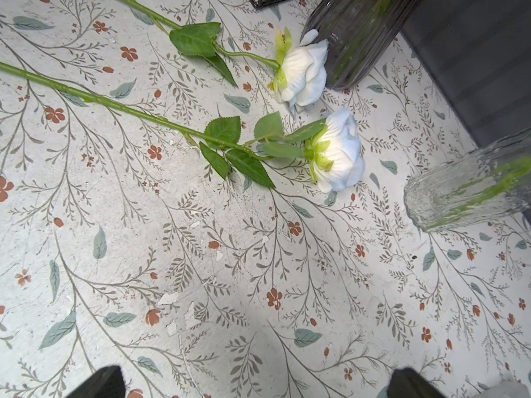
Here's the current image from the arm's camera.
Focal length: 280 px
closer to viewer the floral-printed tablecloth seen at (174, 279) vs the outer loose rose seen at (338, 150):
the floral-printed tablecloth
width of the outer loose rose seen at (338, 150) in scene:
2.0 inches
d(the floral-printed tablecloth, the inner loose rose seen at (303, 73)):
9.2 inches
